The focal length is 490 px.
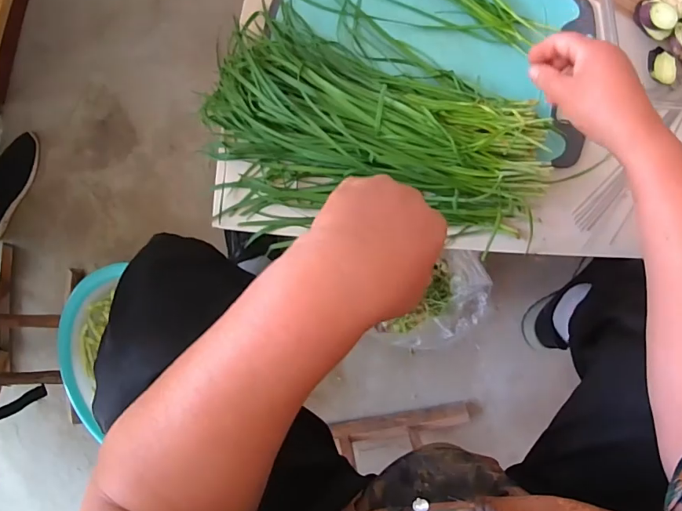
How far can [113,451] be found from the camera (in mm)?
269

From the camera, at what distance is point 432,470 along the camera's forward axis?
468 mm

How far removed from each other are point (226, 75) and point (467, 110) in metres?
0.275

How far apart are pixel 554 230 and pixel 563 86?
215 millimetres

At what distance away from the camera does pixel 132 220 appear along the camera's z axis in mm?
850

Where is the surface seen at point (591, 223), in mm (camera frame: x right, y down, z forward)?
(288, -33, 506)

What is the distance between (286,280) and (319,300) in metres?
0.023

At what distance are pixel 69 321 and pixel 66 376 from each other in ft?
0.339

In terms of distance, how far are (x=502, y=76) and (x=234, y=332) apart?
408 millimetres

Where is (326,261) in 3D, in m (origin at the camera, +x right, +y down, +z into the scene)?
(-0.008, 0.003, 0.268)

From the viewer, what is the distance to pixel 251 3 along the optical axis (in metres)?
0.512

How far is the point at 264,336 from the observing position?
258 millimetres

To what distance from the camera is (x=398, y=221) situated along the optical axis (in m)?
0.300

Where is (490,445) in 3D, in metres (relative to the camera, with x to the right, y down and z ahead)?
(0.262, 0.366, 0.832)

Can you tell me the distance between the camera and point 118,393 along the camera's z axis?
312 millimetres

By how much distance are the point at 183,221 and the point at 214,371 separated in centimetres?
62.5

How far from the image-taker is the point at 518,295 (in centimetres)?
79.9

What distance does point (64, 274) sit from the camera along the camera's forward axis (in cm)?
88.0
